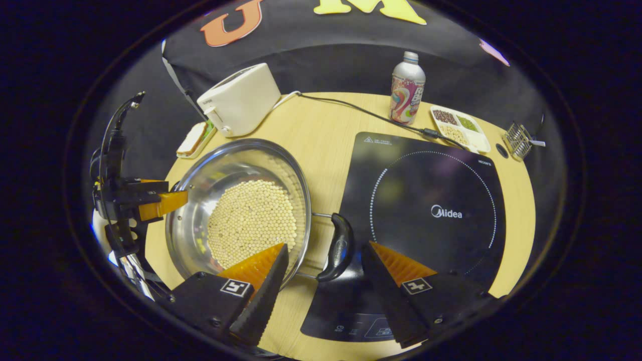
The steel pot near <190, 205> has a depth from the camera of 21 cm.
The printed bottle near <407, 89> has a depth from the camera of 22 cm.
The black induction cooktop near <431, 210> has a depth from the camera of 16 cm.
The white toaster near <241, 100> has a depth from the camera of 28 cm.
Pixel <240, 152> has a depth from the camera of 21 cm.
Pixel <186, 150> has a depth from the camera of 34 cm.
